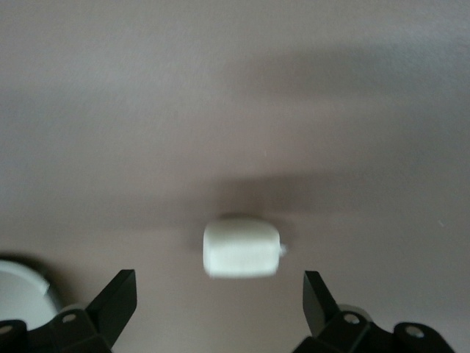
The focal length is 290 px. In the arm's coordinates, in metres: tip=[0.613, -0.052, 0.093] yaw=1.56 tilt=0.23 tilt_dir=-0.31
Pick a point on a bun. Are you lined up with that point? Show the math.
Bun: pixel (241, 248)
Going straight down, the gripper lands at: (230, 230)
Error right in the image ≈ 0.010 m
Error up in the image ≈ -0.009 m
Image right, in the arm's axes = (cos(yaw), sin(yaw)) = (cos(1.56), sin(1.56)) = (0.011, 1.000)
Image up, in the arm's axes = (-sin(yaw), cos(yaw)) = (-1.000, 0.011)
Move = error right * image right + error up * image up = 0.010 * (0.011, 1.000) + (-0.009) * (-1.000, 0.011) = (0.009, 0.010) m
Goal = tip + move = (0.613, -0.052) + (0.009, 0.010) = (0.622, -0.042) m
Length of the move = sqrt(0.009^2 + 0.010^2) = 0.013 m
Lined up (within 0.02 m)? 0.013 < 0.02, so yes
